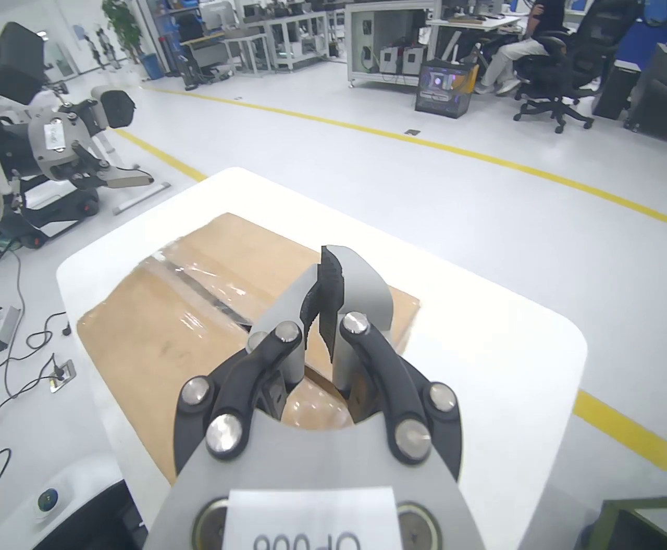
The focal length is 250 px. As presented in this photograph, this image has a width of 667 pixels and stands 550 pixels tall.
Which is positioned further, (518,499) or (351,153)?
(351,153)

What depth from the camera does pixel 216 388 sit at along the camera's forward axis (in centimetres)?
7.4

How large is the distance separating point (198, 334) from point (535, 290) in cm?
138.2

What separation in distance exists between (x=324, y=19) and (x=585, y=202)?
5.170 metres

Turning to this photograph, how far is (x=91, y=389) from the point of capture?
40.1cm

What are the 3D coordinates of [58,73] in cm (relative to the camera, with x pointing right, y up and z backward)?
(-507.6, 382.8, -433.6)

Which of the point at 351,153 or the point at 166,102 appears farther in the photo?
the point at 166,102

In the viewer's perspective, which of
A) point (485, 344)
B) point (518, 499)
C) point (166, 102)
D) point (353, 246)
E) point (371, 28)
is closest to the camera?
point (518, 499)

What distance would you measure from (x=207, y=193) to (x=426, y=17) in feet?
12.320

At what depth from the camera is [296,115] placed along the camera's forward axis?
9.236 feet

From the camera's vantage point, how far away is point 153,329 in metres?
0.264

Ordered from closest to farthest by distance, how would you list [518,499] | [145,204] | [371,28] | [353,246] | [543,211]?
[518,499] < [353,246] < [543,211] < [145,204] < [371,28]

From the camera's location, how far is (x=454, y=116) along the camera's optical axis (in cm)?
231.2

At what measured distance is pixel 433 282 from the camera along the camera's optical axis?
444 millimetres

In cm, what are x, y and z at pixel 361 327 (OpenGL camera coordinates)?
(1.3, -1.9, -8.3)

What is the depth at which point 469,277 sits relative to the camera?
0.439m

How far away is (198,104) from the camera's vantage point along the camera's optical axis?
3653 millimetres

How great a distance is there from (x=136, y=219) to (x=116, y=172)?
52.4 centimetres

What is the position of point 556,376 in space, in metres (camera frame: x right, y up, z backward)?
(0.326, -0.147, -0.320)

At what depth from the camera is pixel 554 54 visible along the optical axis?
1.878 m

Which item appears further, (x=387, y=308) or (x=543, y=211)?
(x=543, y=211)

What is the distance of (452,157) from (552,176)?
686 mm

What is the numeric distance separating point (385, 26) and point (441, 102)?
1376mm
